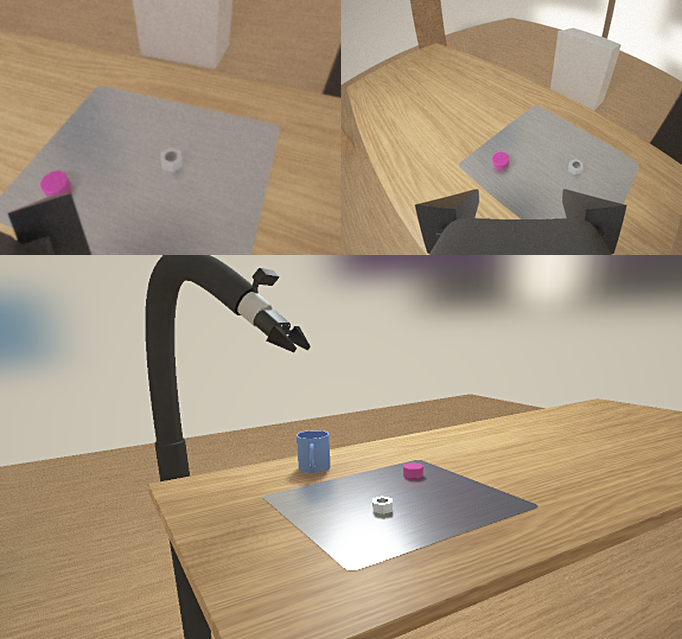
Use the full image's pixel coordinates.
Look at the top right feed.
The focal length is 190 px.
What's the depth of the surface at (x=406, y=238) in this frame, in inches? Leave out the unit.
44.5
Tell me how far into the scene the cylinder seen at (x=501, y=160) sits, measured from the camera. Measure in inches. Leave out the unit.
20.8
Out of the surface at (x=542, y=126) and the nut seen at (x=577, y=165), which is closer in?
nut seen at (x=577, y=165)
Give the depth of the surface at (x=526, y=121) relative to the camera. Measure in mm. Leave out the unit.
680
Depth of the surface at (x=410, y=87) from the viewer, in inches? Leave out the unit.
34.4
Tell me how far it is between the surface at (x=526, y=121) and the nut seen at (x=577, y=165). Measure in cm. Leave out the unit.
24.1
